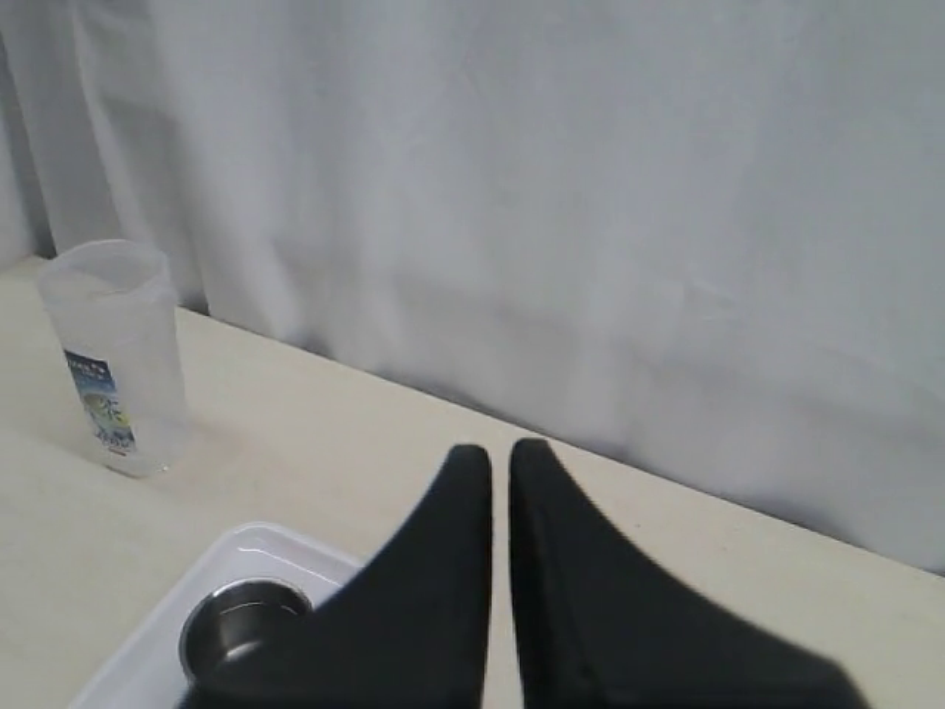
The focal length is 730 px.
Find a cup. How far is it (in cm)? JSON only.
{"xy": [107, 333], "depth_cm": 49.5}
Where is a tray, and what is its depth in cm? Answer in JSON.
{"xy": [142, 678], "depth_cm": 45.3}
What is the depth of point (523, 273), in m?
0.581
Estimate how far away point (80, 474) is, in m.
0.578
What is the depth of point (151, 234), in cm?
72.8
